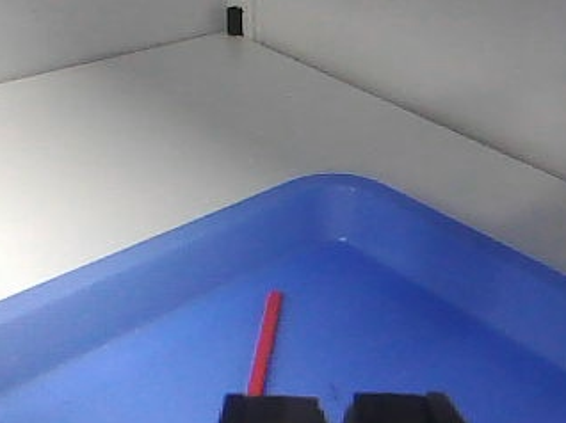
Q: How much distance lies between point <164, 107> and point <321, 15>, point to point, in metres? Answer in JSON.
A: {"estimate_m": 0.149}
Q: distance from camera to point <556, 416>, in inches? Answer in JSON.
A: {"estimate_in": 14.1}
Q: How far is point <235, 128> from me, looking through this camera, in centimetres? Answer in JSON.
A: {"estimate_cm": 60.2}
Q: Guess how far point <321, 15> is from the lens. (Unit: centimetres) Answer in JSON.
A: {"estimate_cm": 68.5}
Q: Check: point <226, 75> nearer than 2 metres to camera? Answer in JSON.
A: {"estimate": true}
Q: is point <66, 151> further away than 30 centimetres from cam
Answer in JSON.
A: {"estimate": true}
